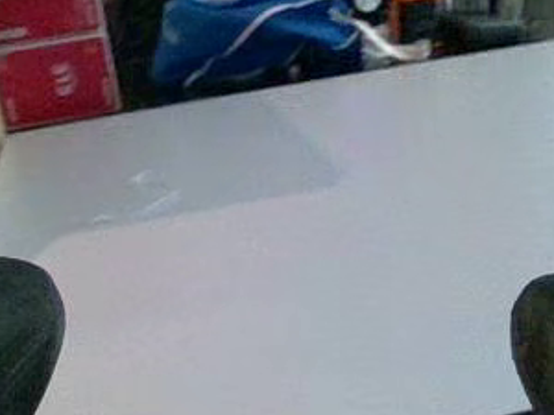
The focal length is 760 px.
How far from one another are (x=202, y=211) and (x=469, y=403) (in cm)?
30.8

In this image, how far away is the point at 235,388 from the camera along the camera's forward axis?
36.2cm

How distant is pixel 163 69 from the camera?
3.360ft

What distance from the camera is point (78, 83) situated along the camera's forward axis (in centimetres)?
92.4

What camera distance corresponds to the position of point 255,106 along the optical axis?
0.901 m

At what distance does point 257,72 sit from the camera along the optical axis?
102.0 cm

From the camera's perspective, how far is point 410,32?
1081mm

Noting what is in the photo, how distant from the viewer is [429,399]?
338 mm

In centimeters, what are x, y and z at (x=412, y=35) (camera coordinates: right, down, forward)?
(18.9, -24.2, 108.1)

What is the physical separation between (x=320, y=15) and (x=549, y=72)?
0.982ft

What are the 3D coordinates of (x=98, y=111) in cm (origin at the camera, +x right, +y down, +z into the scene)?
(-22.6, -12.1, 94.1)

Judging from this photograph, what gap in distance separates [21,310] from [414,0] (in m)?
1.054

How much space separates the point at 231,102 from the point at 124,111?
151mm

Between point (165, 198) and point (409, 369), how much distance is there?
1.064 feet

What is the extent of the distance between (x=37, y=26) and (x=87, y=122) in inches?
5.05

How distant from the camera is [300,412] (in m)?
0.339

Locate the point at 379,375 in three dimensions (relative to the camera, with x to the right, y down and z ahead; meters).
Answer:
(0.048, 0.080, 0.359)

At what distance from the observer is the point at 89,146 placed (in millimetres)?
826
